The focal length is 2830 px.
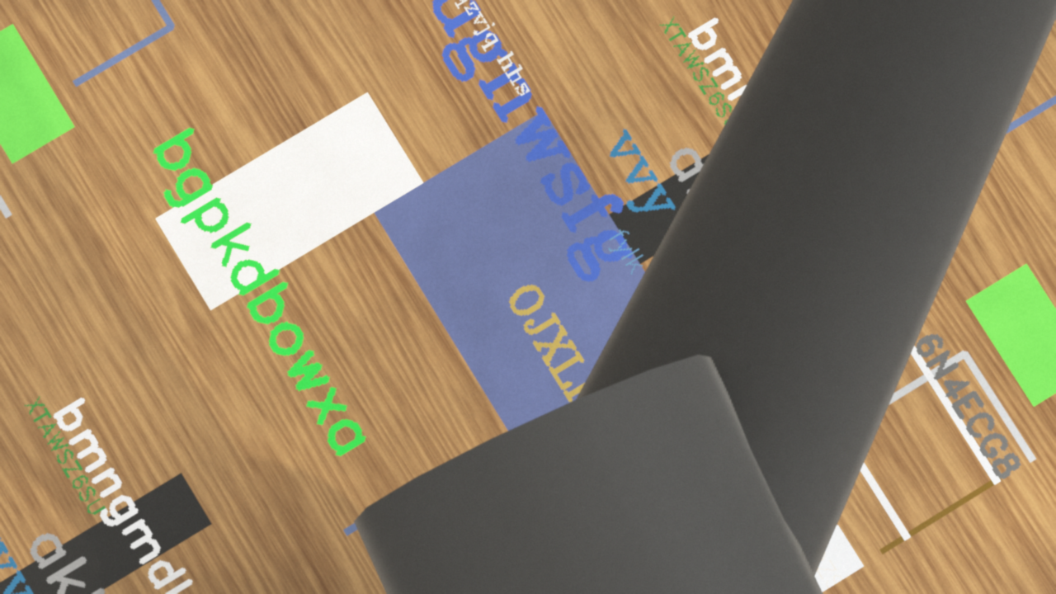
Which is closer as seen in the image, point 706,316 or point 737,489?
point 737,489

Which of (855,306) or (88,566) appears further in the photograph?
(88,566)

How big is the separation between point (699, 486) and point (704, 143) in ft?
1.272

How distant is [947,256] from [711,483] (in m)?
0.097

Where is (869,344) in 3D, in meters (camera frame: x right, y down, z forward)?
(0.054, 0.008, 0.452)

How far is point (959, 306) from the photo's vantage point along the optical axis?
0.779 meters

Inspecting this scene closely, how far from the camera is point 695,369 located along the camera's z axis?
41.6cm

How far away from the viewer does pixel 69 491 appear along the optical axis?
77.0 centimetres

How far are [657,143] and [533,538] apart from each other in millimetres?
396

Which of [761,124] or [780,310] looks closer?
[780,310]

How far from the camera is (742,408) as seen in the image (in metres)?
0.429

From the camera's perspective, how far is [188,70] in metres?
0.788

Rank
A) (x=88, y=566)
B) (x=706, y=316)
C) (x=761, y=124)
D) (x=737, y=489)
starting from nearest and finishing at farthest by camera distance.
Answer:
(x=737, y=489), (x=706, y=316), (x=761, y=124), (x=88, y=566)

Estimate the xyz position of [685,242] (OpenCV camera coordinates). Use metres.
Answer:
(0.026, -0.009, 0.462)

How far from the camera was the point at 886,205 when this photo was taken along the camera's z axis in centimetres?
46.7

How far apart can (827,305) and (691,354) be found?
26 millimetres

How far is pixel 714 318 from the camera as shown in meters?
0.442

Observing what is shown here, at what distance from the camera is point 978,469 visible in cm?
77.3

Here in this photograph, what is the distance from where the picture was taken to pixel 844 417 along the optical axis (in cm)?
44.3

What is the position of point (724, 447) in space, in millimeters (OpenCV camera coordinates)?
(29, 22, 413)

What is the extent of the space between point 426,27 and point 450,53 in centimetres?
1.0

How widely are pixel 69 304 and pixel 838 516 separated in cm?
37.5

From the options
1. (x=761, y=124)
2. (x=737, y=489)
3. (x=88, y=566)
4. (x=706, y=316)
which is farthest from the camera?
(x=88, y=566)
